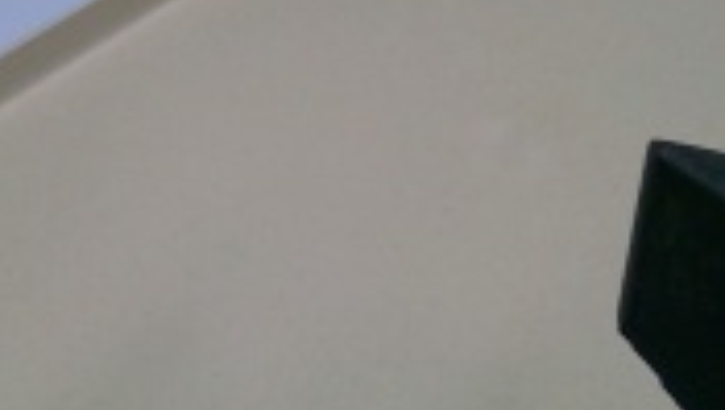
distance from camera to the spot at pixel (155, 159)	23.9 cm
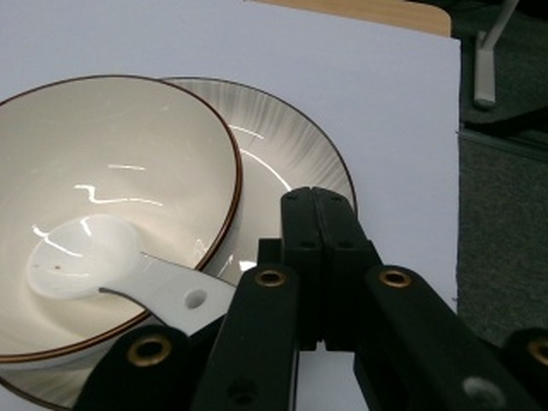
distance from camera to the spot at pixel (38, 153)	15.5 cm
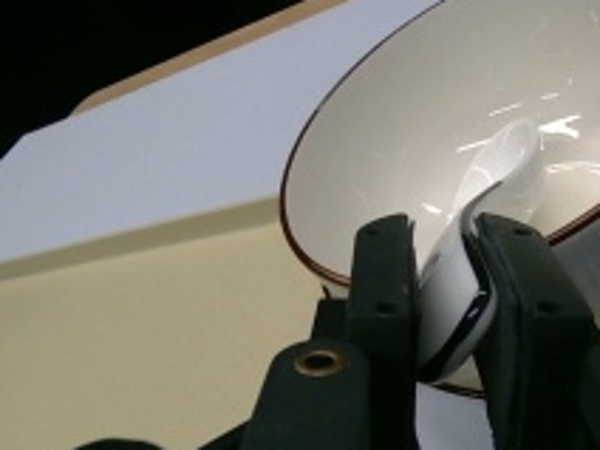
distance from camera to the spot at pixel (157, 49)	145.7 cm
